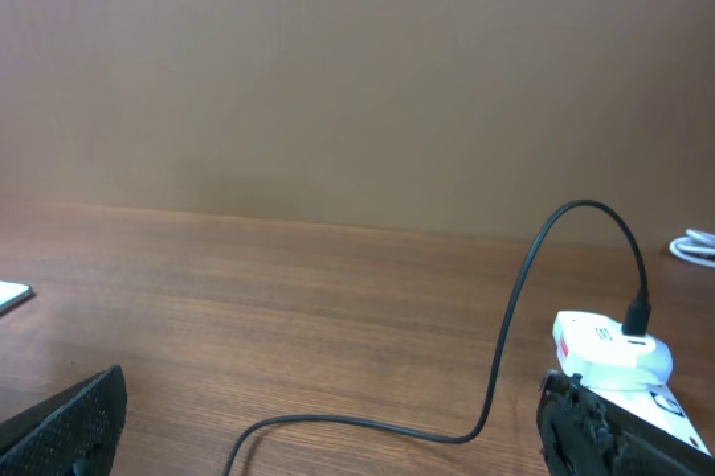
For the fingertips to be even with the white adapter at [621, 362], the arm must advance 165 millimetres.
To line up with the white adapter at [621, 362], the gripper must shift right.
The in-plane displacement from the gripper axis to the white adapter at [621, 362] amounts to 202 millimetres right and 134 millimetres down.
